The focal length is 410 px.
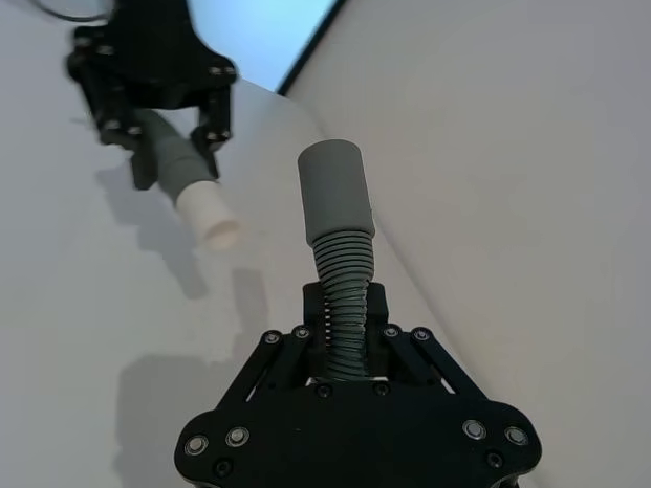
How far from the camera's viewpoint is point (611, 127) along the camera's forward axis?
1.509 feet

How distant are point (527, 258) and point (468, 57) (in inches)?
11.71

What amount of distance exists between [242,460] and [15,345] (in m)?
0.212

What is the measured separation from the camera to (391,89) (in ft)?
2.237

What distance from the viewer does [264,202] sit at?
1.619 feet

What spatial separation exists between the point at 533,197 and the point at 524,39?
8.33 inches

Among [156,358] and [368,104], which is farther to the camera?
[368,104]

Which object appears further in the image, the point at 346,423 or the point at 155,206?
the point at 155,206

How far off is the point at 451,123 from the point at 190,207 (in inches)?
19.56

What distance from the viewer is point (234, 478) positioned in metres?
0.097

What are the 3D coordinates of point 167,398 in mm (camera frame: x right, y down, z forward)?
(-104, 101, 269)

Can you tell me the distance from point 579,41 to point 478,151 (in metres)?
0.169

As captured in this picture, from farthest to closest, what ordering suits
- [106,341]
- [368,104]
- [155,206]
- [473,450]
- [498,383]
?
[368,104], [498,383], [155,206], [106,341], [473,450]

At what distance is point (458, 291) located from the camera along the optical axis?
58.7 cm

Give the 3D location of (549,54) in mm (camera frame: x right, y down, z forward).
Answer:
(282, -238, 511)

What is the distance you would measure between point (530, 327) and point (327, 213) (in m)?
0.446

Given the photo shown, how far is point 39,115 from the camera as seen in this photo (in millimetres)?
361

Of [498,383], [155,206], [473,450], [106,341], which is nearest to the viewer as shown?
[473,450]

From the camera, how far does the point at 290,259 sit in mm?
449

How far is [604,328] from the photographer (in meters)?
0.456

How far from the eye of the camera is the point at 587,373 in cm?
46.6

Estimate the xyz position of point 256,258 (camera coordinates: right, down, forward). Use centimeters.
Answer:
(-7.0, 1.4, 41.8)

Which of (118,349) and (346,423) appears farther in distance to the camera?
(118,349)
